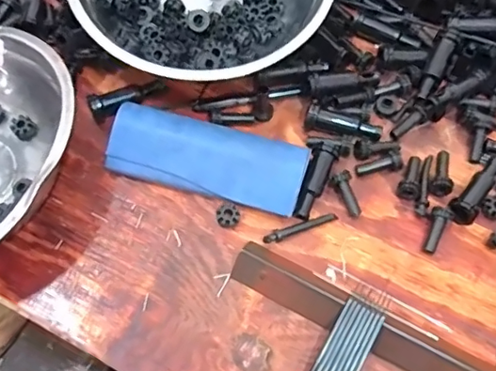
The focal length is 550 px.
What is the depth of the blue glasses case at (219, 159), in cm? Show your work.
Edges: (109, 133), (303, 183)
Real span ≈ 16.4 cm
Span in the image = √((303 − 109)² + (183 − 133)²) = 200 px
Distance from the camera = focal length × real span / span in the image = 550 × 16.4 / 200 = 45.1 cm
